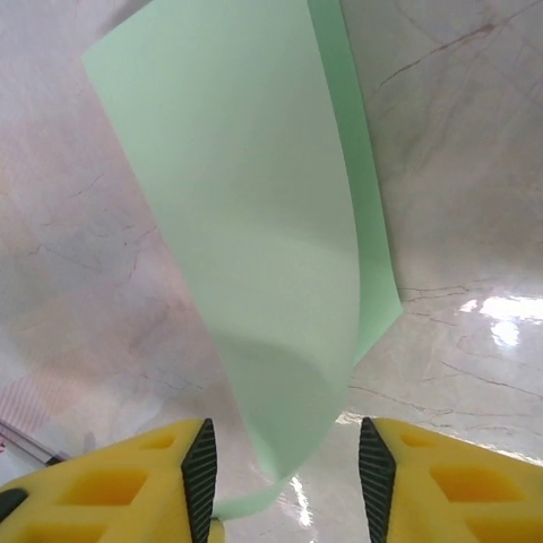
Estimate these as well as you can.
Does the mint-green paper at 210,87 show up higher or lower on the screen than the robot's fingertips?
In the photo, the mint-green paper at 210,87 appears higher than the robot's fingertips.
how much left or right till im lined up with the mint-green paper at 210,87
2.3 cm to the left.
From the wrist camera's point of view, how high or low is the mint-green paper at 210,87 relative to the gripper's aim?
Looks like 6.4 cm up.
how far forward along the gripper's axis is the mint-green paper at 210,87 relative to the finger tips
Around 7.7 cm forward.
